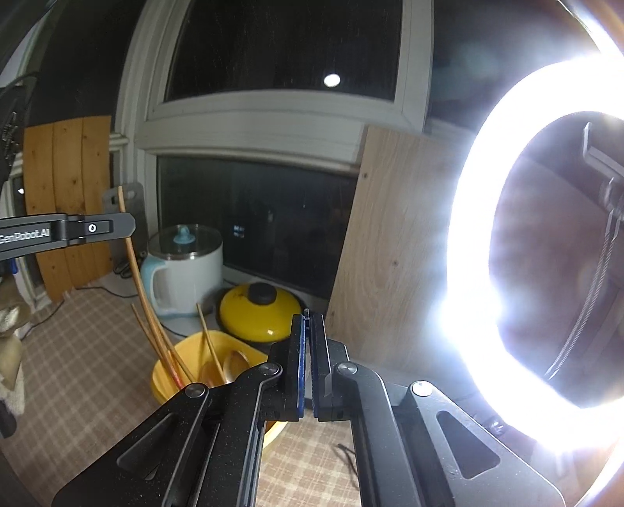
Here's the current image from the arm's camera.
**Question:** What distance separates pixel (330, 73) from the camera? Roughly is fine. Don't use digits.
**Answer:** thirty-four centimetres

**Question:** What distance separates pixel (236, 324) from the camera? Roughly is fine. Don't use digits.
**Answer:** thirty-six centimetres

**Question:** What distance separates pixel (440, 242) from the camera? Roughly is fine. Don't use digits.
**Answer:** thirty-three centimetres

**Question:** What distance separates pixel (175, 254) from the camera? Roughly is fine. Don't use digits.
**Answer:** thirty-nine centimetres

**Question:** What distance separates pixel (371, 293) from the camera? Roughly is fine. Don't use digits.
**Answer:** thirty-nine centimetres

**Question:** What distance separates pixel (502, 348) from the camera? Roughly is fine. Don't use digits.
**Answer:** twelve centimetres

**Question:** distance from camera to pixel (504, 316)? Roughly is fine. Don't use digits.
**Answer:** twelve centimetres

**Question:** Any idea how far pixel (330, 73) is from pixel (440, 242)? Roughly is fine. Don't use digits.
**Answer:** thirty-five centimetres

